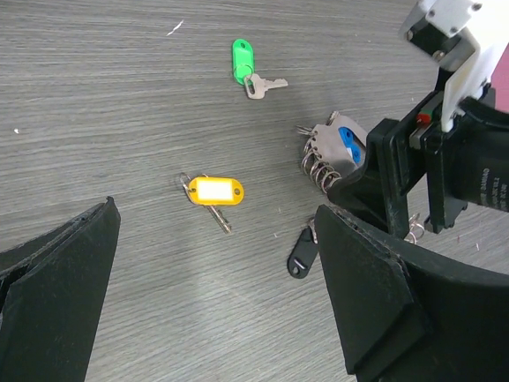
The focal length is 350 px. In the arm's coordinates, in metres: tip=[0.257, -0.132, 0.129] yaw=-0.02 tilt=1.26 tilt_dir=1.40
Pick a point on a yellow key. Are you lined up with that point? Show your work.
Yellow key: pixel (207, 191)
Where the gripper would land, going straight down: (155, 248)
Gap right in the picture ≈ 0.036 m
Gap up in the picture ≈ 0.045 m
Picture right, in the arm's axes = (cos(yaw), sin(yaw)) = (cos(-0.02), sin(-0.02)) = (1.000, -0.020)
Picture up, in the arm's axes = (-sin(yaw), cos(yaw)) = (0.020, 1.000)
Move = gap right × picture right + gap up × picture up = 0.036 × (1.000, -0.020) + 0.045 × (0.020, 1.000) = (0.037, 0.044) m
Target = tip + move = (0.257, -0.132) + (0.037, 0.044) = (0.294, -0.088) m
Length of the move = √(0.037² + 0.044²) = 0.057 m
Lined up (within 0.02 m)? 0.057 ≥ 0.02, so no
